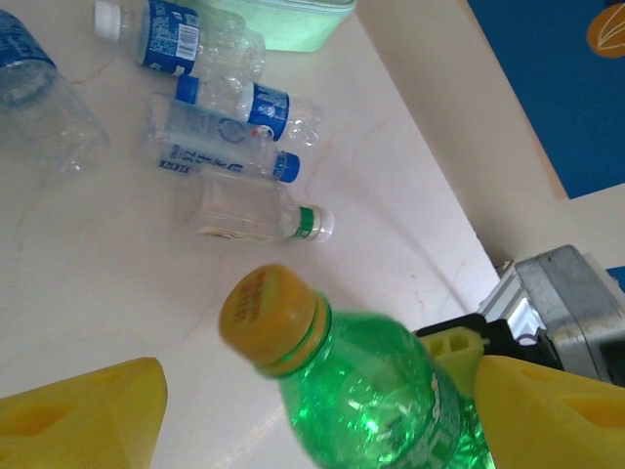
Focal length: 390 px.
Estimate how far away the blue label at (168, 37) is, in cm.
35.0
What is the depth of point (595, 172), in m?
0.55
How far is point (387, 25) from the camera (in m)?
0.67
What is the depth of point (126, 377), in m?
0.08
